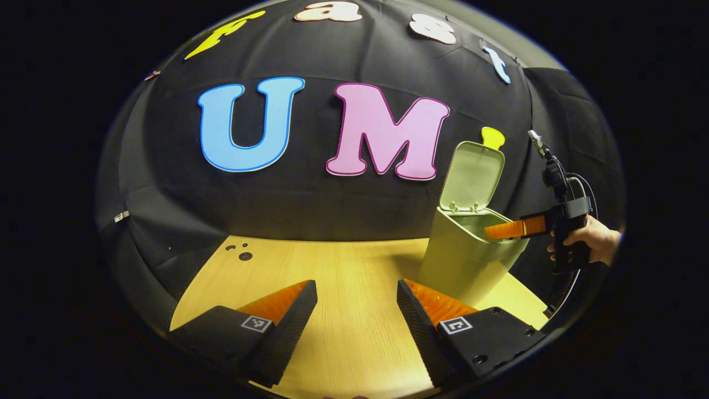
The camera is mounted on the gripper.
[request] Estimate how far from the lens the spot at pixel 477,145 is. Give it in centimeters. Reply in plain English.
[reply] The spot at pixel 477,145 appears at a camera distance of 34.6 cm.
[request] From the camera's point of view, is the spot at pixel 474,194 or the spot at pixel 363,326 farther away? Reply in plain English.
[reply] Between the spot at pixel 363,326 and the spot at pixel 474,194, the object deeper in the scene is the spot at pixel 474,194.
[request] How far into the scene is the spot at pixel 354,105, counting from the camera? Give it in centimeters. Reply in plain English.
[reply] Along the camera's viewing axis, the spot at pixel 354,105 is 40.5 cm out.
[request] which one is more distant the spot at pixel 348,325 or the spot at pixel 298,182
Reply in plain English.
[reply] Of the two, the spot at pixel 348,325 and the spot at pixel 298,182, the farther is the spot at pixel 298,182.
